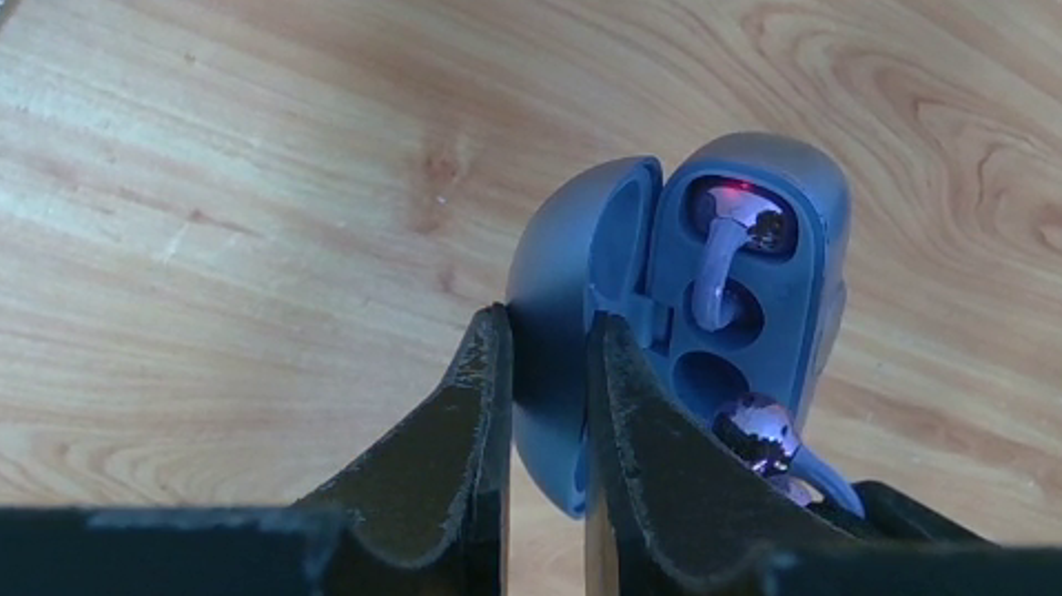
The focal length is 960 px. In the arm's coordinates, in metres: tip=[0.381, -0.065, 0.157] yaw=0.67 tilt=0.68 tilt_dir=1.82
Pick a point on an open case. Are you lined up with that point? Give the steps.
Open case: at (770, 264)
Going straight down, the gripper lands at: (399, 148)
Error right in the image ~ 0.028 m
Error up in the image ~ 0.015 m (measured parallel to the ground, though from here the point appears below the landing spot)
Image right, in the arm's axes = (cos(yaw), sin(yaw)) = (cos(0.67), sin(0.67)) = (0.784, 0.621)
Image up, in the arm's axes = (-sin(yaw), cos(yaw)) = (-0.621, 0.784)
Move = error right * image right + error up * image up = 0.028 * (0.784, 0.621) + 0.015 * (-0.621, 0.784) = (0.013, 0.029) m
New position = tip + move = (0.381, -0.065) + (0.013, 0.029) = (0.394, -0.036) m
Length of the move = sqrt(0.013**2 + 0.029**2) = 0.032 m
Lined up (within 0.02 m)? 0.032 >= 0.02, so no
